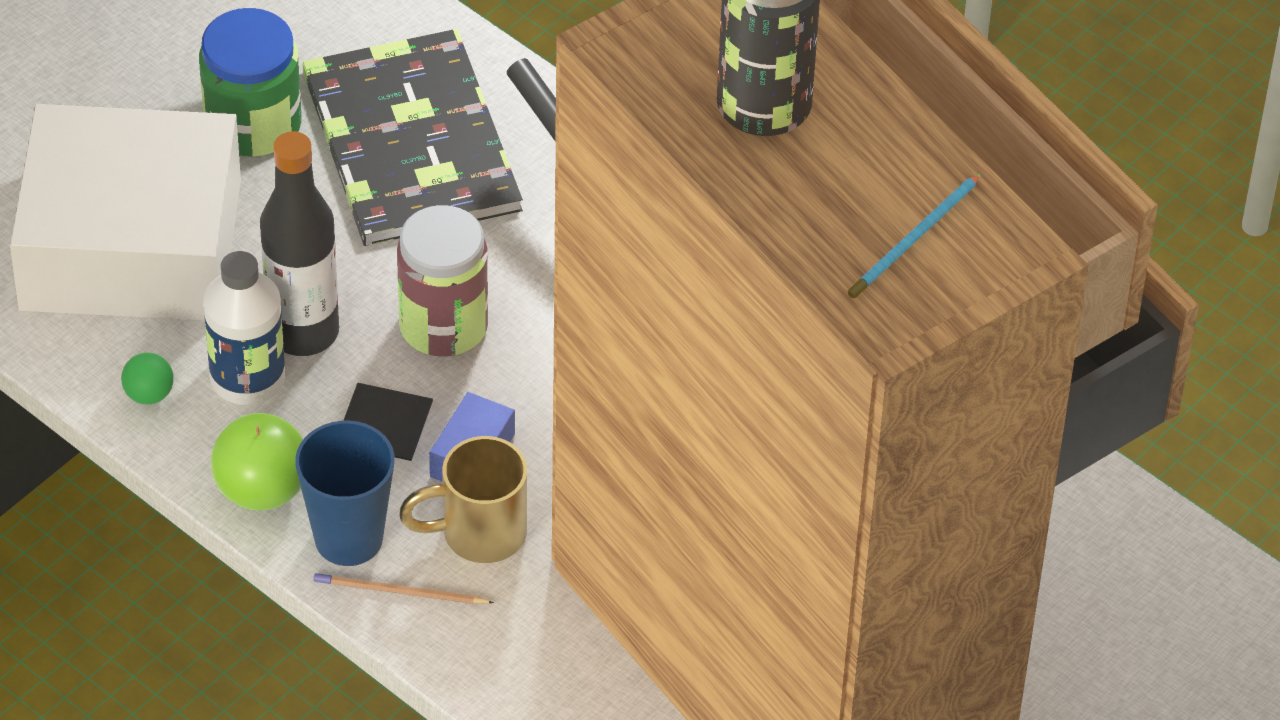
1. I'm trying to figure out how much farther back the jar near [442, 281] is than the pen near [912, 237]. Any idea?
A) 37 cm
B) 65 cm
B) 65 cm
2. What distance separates the mug near [478, 500] from the camera?
A) 1362 cm
B) 701 cm
C) 361 cm
C) 361 cm
3. Which of pixel [611, 278] or pixel [472, 5] is the shorter distance from the camera?
A) pixel [611, 278]
B) pixel [472, 5]
A) pixel [611, 278]
4. what is distance of pixel [522, 170] to the camera
A) 100 cm
B) 50 cm
C) 198 cm
D) 393 cm
D) 393 cm
5. Distance from the jar near [442, 281] to the pen near [912, 237]?
A) 73 cm
B) 104 cm
A) 73 cm
